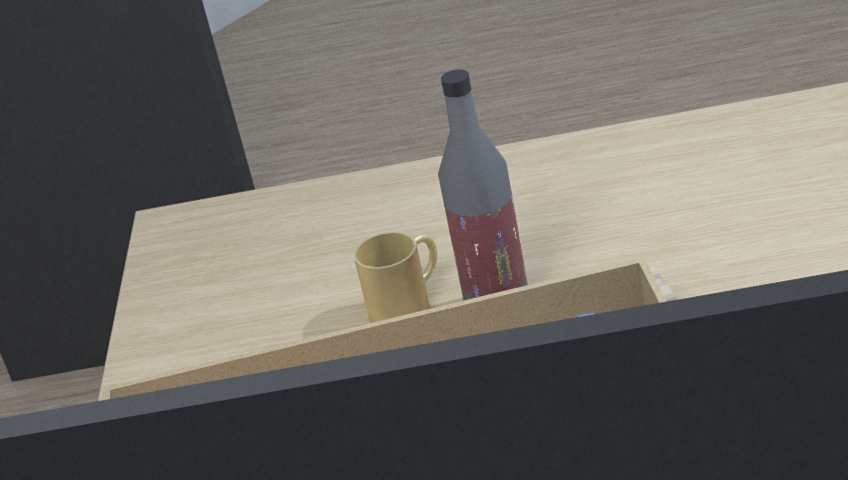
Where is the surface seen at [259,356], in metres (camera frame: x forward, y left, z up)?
(1.663, 0.177, -0.125)

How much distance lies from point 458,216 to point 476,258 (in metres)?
0.055

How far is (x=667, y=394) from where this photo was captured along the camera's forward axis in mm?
904

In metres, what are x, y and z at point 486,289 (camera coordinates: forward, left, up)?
(1.727, -0.070, -0.055)

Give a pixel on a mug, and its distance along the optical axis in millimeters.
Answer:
(394,274), 1742 millimeters

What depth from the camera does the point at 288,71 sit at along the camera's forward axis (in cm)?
395.3

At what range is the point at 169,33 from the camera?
8.657ft

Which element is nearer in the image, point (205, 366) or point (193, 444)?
point (193, 444)

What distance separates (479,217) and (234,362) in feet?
1.005

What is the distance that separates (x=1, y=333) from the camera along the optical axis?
116.42 inches

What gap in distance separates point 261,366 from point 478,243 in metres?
0.271

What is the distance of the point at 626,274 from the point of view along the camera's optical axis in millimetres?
1683

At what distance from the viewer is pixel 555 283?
65.91 inches

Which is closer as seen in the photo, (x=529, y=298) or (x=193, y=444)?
(x=193, y=444)

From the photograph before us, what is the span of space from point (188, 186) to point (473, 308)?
1.238 metres

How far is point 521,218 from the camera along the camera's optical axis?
1935 mm

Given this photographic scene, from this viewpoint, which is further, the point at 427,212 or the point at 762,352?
the point at 427,212

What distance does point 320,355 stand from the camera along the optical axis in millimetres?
1675
